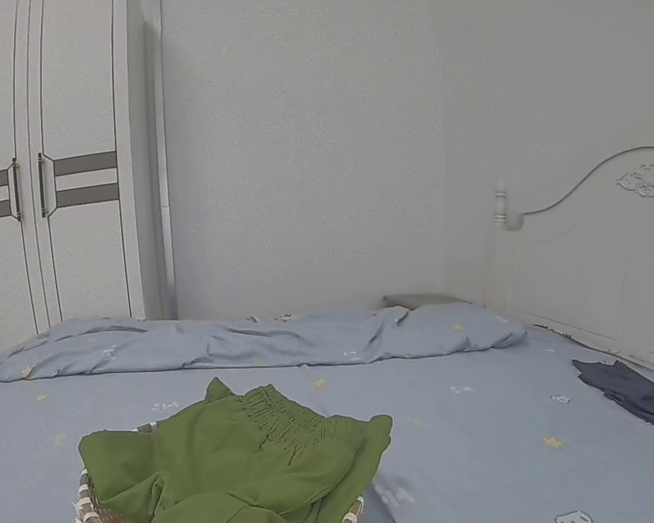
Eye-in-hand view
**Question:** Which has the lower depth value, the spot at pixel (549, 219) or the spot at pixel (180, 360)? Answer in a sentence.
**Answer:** The spot at pixel (180, 360) is the nearer one.

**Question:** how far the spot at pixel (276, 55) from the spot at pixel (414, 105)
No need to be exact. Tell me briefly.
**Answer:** About 3 ft.

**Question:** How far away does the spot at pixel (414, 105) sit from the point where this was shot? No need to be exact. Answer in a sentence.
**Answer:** The spot at pixel (414, 105) sits about 7 ft away.

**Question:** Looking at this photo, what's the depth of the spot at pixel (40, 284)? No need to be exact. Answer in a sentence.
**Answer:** I'd estimate 4 ft.

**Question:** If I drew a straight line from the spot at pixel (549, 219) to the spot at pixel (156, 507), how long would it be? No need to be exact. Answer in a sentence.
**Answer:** It's about 5 ft.

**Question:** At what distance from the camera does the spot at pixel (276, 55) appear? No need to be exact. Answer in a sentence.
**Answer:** It's 6 ft away.

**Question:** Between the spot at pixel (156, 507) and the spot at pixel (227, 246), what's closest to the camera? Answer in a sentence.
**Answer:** It looks like the spot at pixel (156, 507) is nearer.

